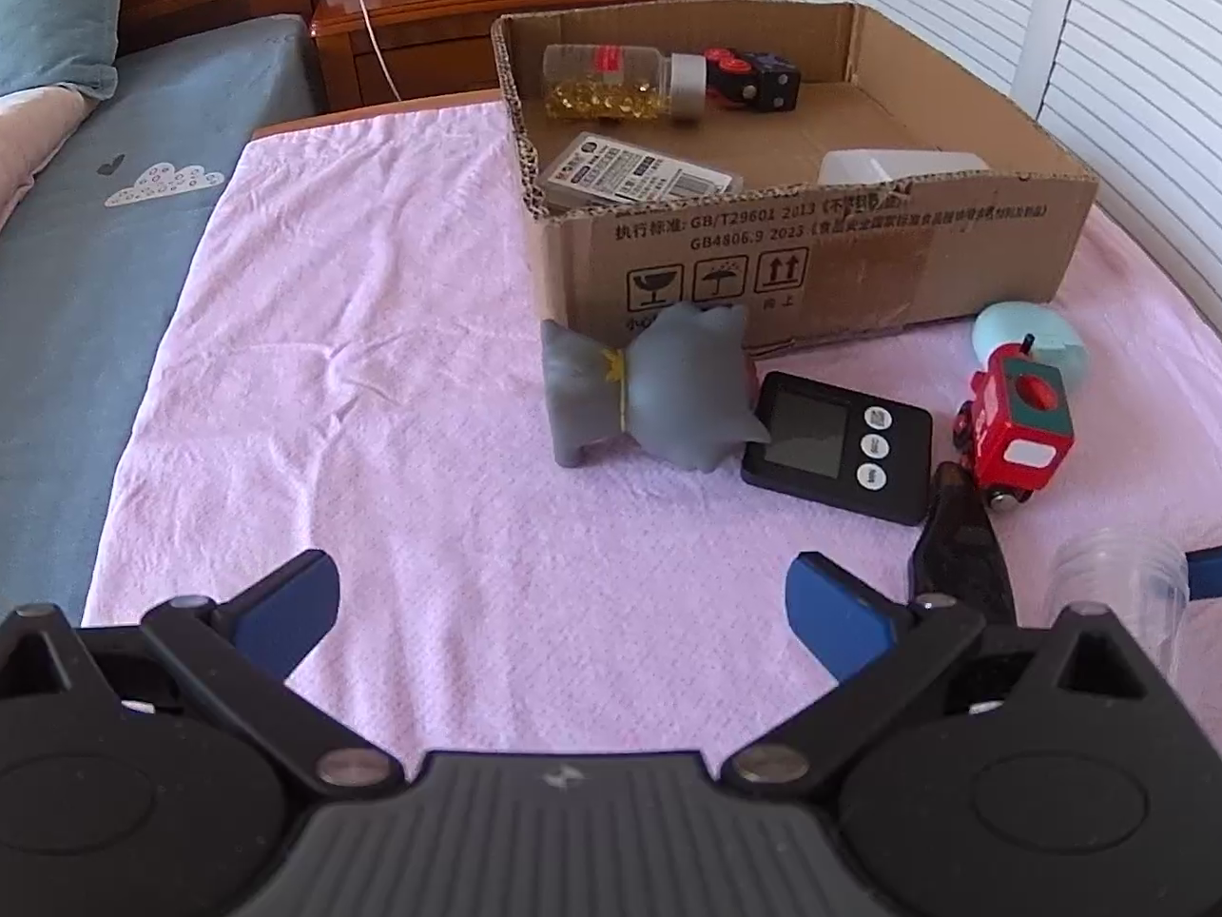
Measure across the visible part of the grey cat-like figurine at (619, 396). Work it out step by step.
Physical span ≈ 6.8 cm
Opposite edges: (547, 406), (750, 380)
Span in pixels = √((750 − 547)² + (406 − 380)²) = 205 px
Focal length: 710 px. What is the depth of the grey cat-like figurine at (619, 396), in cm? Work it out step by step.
Distance from the camera = focal length × physical span ÷ span in pixels = 710 × 6.8 ÷ 205 = 23.6 cm
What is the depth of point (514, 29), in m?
0.392
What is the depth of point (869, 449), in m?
0.237
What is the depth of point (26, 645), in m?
0.071
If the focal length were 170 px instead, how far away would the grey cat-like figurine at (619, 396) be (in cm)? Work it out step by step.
Distance from the camera = focal length × physical span ÷ span in pixels = 170 × 6.8 ÷ 205 = 5.6 cm
